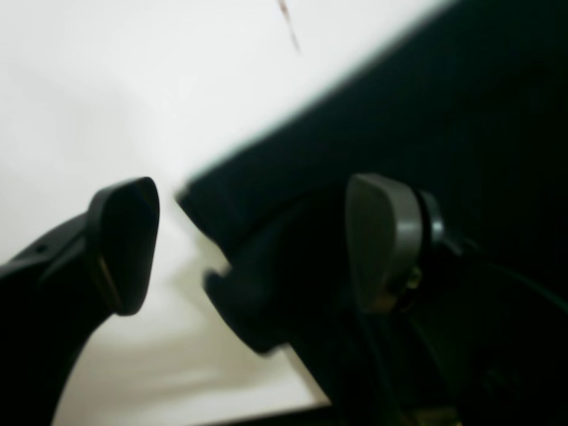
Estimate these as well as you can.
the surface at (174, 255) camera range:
0.18 meters
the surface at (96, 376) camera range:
0.23 meters
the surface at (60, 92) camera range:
0.18 meters
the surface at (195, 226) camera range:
0.17 meters
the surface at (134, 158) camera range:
0.17 meters
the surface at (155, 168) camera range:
0.17 meters
